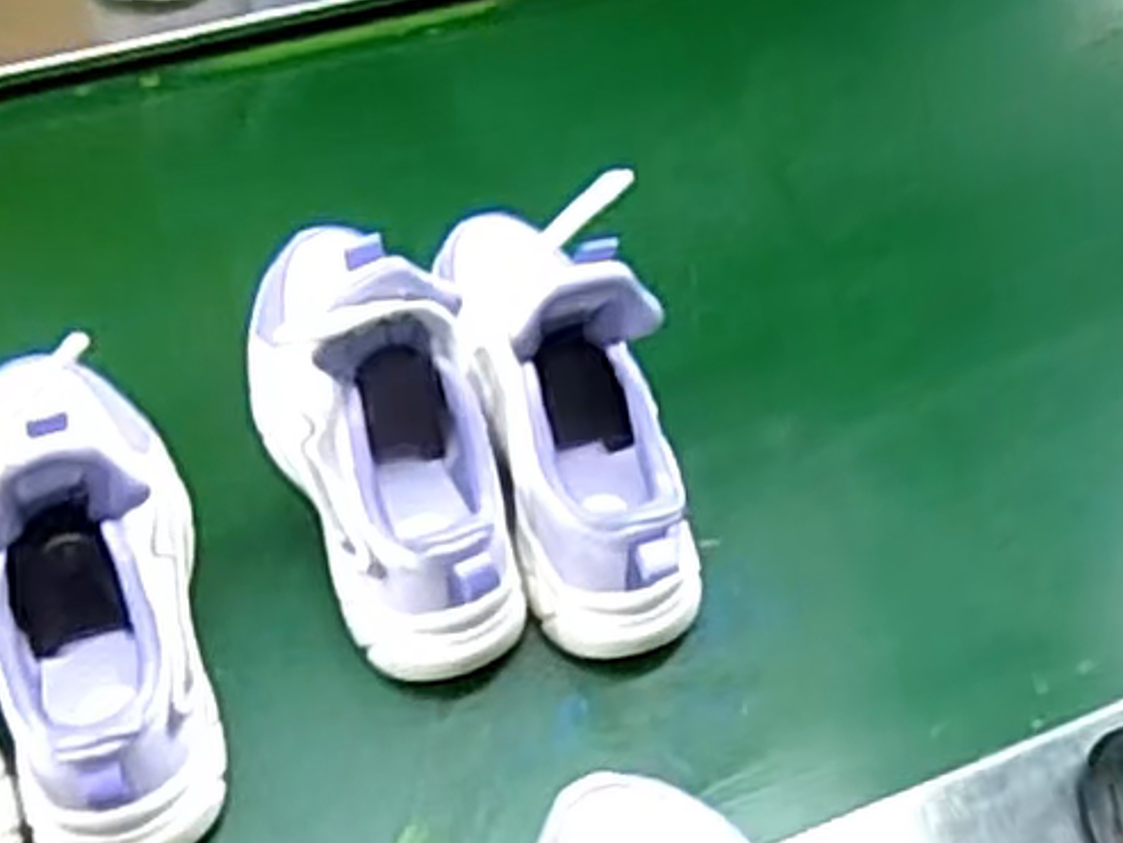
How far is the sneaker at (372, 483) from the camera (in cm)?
68.5
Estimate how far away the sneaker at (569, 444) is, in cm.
70.3
